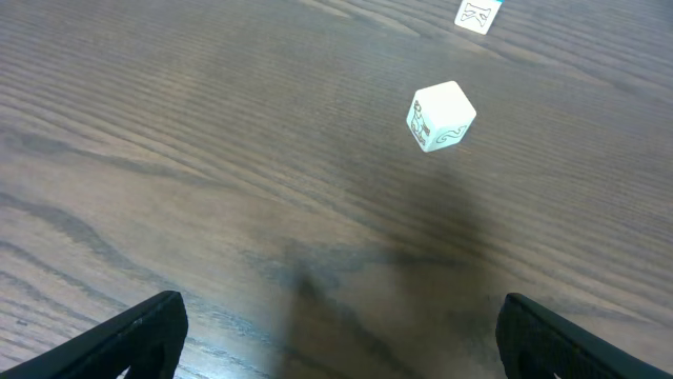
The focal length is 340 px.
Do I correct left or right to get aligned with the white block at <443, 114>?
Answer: I'm going with right.
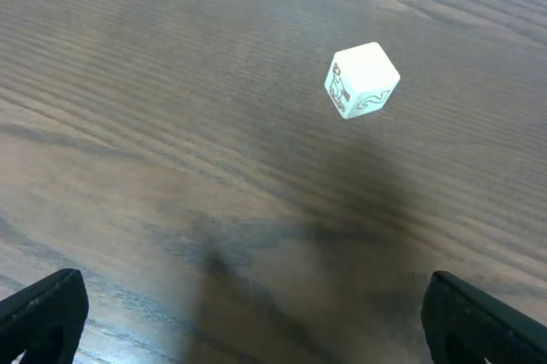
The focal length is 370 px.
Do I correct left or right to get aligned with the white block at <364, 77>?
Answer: I'm going with right.
